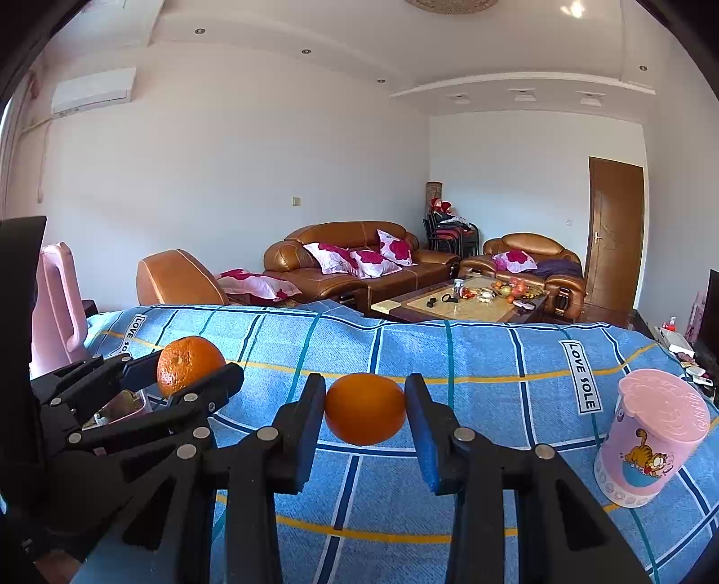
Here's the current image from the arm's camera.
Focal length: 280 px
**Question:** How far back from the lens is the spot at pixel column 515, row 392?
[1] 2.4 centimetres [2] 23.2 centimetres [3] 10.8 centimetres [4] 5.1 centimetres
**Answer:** 2

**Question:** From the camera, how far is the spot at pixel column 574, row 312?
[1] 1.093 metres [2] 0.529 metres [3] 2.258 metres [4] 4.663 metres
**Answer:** 3

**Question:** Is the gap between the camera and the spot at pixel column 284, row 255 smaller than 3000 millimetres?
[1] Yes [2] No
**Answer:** 1

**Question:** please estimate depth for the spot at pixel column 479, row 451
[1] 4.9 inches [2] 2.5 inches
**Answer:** 2

